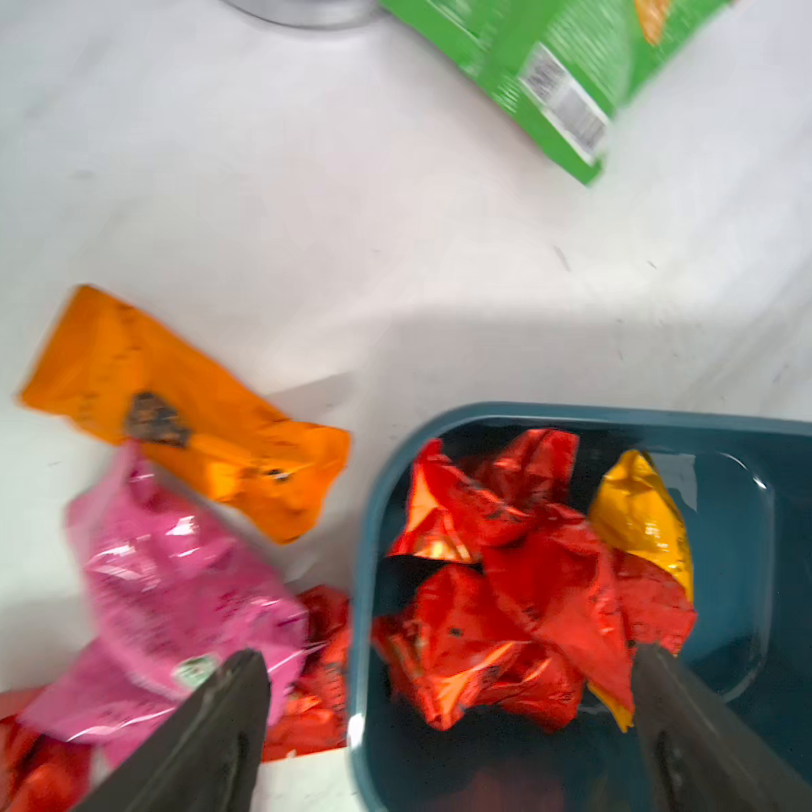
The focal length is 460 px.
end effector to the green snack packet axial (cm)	16
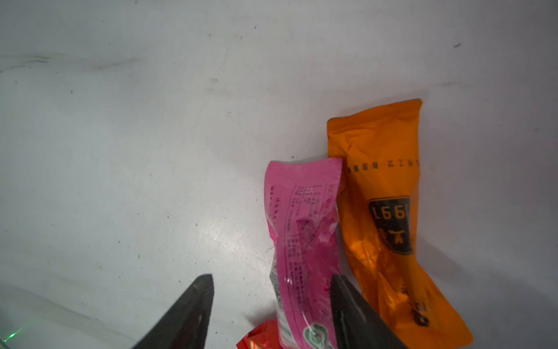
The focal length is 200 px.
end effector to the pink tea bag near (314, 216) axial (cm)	2
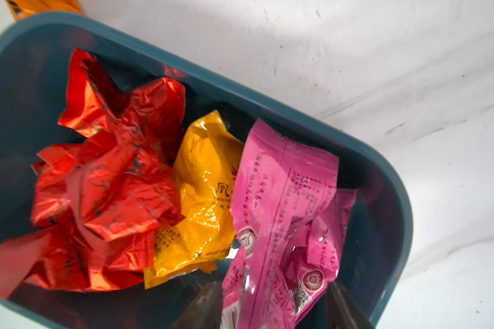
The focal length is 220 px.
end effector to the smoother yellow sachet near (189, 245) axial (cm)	4
